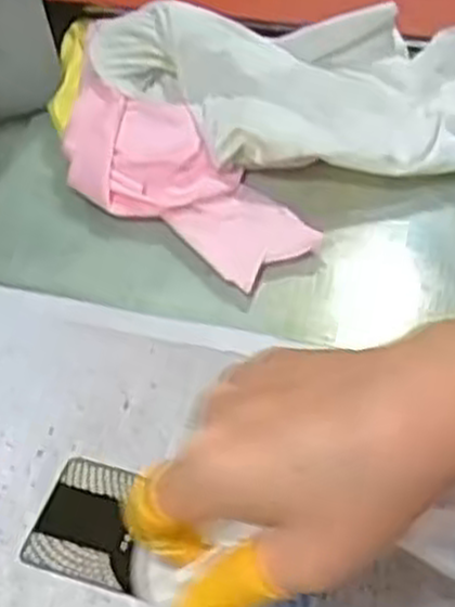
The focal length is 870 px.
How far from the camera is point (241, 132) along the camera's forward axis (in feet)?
1.572

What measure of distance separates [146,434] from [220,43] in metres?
0.261

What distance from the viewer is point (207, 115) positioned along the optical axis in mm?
516

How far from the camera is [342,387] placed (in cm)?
26.1

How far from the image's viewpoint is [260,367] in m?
0.283

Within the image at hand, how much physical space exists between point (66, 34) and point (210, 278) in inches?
10.18

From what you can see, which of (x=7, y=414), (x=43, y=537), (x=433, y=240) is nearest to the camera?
(x=43, y=537)

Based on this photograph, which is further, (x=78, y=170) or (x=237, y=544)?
(x=78, y=170)

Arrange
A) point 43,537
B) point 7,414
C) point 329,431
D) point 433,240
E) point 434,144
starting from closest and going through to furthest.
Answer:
point 329,431 → point 43,537 → point 7,414 → point 433,240 → point 434,144

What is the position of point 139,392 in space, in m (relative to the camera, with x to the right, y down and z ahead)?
(-0.041, 0.041, 0.403)

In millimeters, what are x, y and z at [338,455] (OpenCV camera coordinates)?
(31, 43, 247)

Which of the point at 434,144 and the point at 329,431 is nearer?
the point at 329,431

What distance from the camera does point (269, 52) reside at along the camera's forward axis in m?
0.529

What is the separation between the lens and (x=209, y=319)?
43.2 centimetres

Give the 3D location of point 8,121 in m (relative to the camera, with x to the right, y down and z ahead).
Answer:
(-0.143, -0.119, 0.564)

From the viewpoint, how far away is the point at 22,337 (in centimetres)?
42.9

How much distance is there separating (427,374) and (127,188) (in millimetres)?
270

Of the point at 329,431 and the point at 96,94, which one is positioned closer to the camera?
the point at 329,431

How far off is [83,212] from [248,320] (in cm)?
12.6

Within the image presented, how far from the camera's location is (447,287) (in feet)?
1.435

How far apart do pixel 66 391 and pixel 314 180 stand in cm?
18.9

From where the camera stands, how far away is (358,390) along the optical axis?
25.8 centimetres

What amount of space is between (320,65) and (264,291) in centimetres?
16.9
